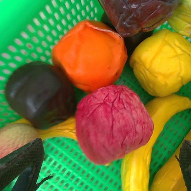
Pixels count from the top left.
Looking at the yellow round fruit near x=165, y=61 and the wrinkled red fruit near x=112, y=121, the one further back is the yellow round fruit.
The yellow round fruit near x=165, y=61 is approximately 6 cm in width.
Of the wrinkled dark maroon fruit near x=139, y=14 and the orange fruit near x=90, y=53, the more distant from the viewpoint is the orange fruit.
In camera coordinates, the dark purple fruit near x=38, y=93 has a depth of 13 cm.
